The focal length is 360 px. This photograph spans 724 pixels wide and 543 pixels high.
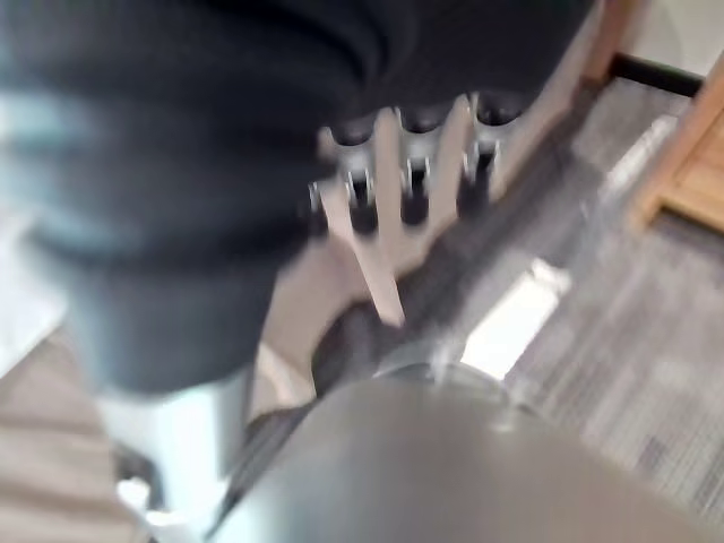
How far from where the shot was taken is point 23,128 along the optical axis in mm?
131
